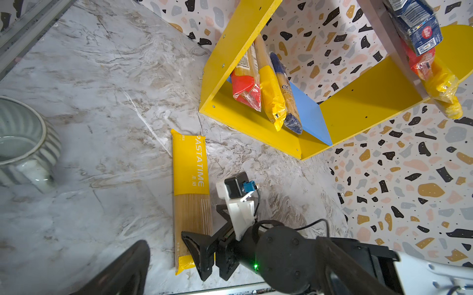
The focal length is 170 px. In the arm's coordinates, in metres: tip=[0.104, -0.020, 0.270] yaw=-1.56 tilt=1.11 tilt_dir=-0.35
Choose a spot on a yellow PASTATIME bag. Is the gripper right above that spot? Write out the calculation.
Yellow PASTATIME bag: pixel (193, 212)
Going straight down, the gripper lands at: (139, 257)
Offset right in the image ≈ 0.076 m
Offset up in the image ≈ 0.074 m
Image right, in the arm's axes = (cos(yaw), sin(yaw)) = (cos(-1.56), sin(-1.56)) = (0.011, -1.000)
Image up, in the arm's axes = (-sin(yaw), cos(yaw)) = (1.000, 0.011)
Move = offset right × image right + offset up × image up = 0.076 × (0.011, -1.000) + 0.074 × (1.000, 0.011) = (0.075, -0.075) m
New position = tip + move = (0.104, -0.020) + (0.075, -0.075) = (0.179, -0.095) m
Distance to move = √(0.075² + (-0.075)²) = 0.106 m
Lined up (within 0.02 m)? 0.106 ≥ 0.02, so no
